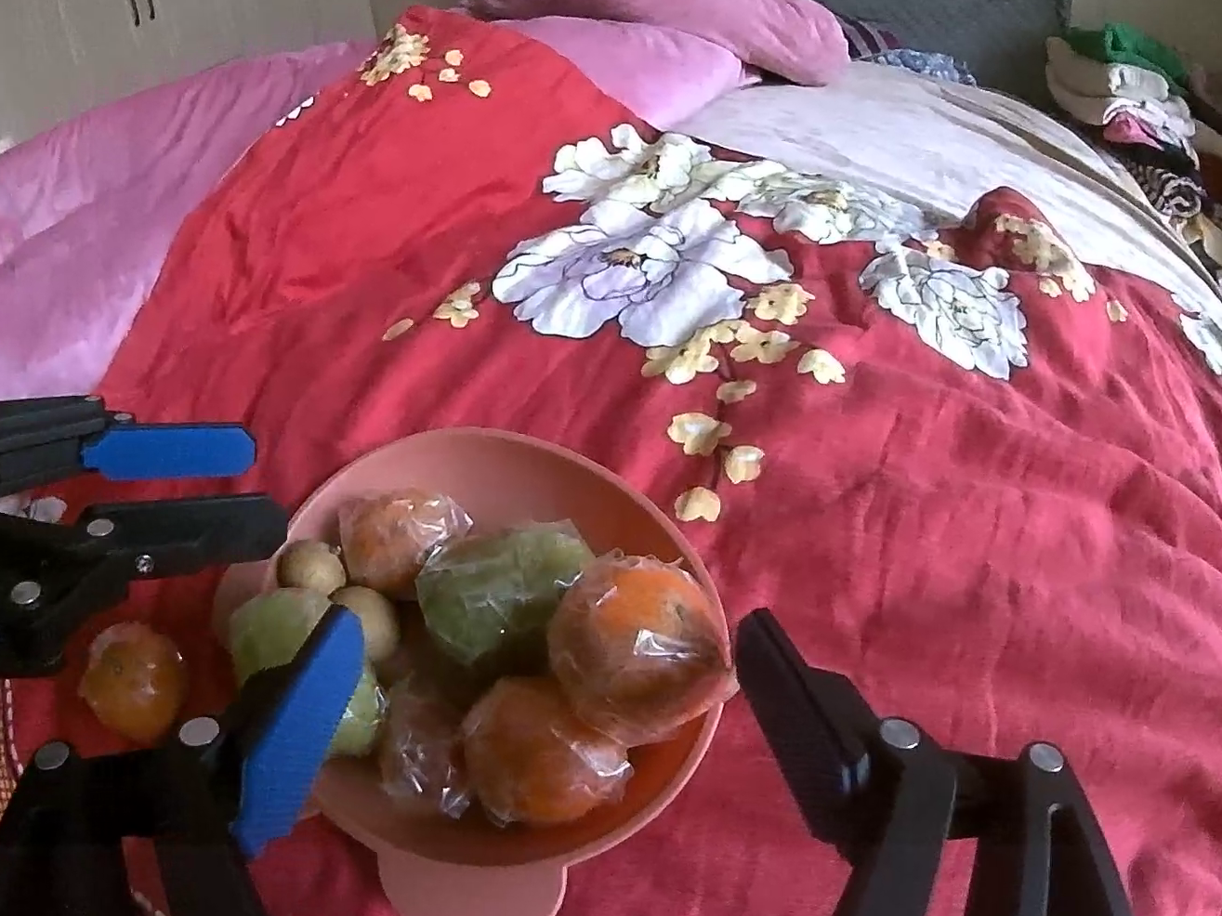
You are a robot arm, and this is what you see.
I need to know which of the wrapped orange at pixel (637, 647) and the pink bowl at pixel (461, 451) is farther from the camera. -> pink bowl
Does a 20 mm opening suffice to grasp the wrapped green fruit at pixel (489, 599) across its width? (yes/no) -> no
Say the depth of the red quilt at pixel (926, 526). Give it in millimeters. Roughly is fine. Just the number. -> 160
